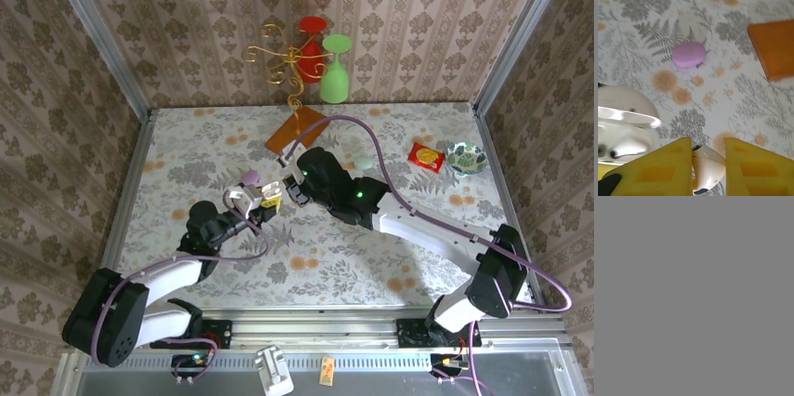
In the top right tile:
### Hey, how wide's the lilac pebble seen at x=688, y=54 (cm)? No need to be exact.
My estimate is 6 centimeters.

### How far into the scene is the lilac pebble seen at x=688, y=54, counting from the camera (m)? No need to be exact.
Its depth is about 0.37 meters.

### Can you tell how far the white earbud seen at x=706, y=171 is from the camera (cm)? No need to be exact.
It's 9 centimeters away.

